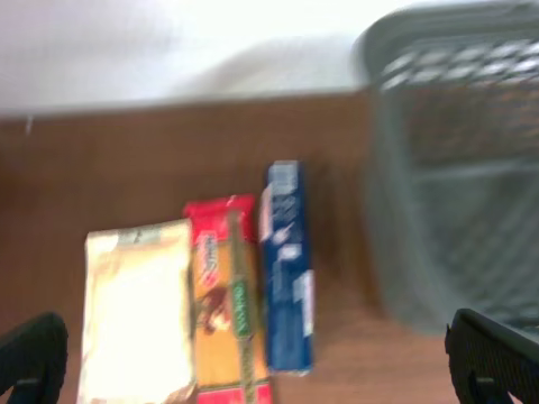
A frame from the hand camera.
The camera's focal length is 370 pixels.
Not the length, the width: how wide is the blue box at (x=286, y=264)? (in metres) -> 0.056 m
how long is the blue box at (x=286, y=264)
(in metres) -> 0.267 m
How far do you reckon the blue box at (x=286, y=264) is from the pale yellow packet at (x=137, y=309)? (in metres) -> 0.212 m
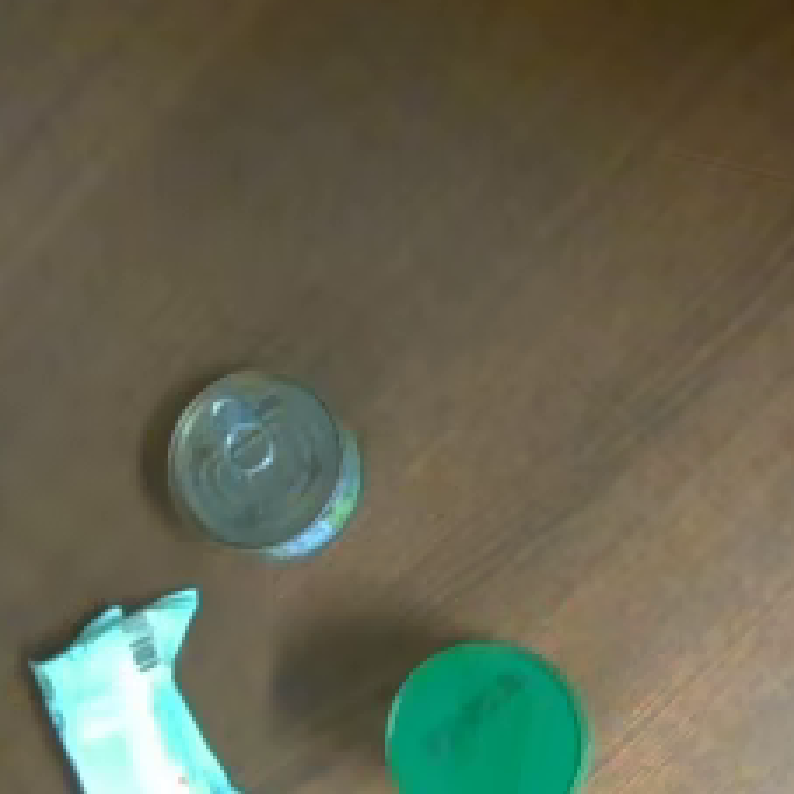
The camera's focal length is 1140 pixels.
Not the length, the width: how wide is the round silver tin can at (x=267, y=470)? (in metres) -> 0.081 m
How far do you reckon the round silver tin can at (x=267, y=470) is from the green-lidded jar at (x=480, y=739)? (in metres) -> 0.150 m
